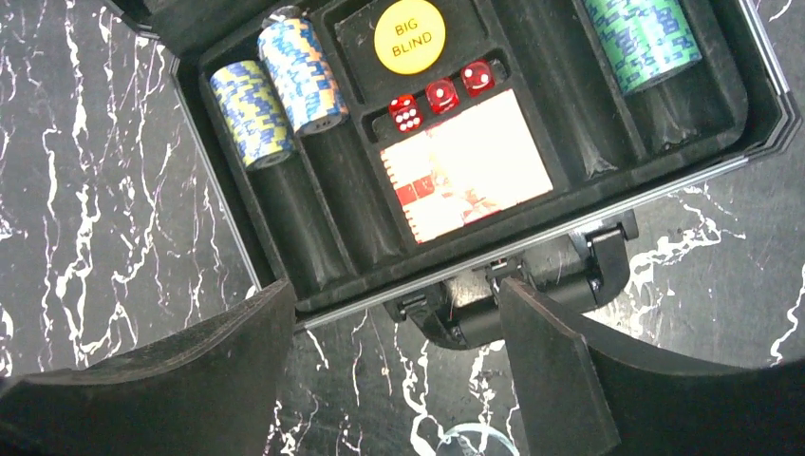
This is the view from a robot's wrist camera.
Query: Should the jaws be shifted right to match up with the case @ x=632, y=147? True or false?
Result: True
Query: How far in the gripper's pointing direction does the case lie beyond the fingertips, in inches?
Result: 4.3 inches
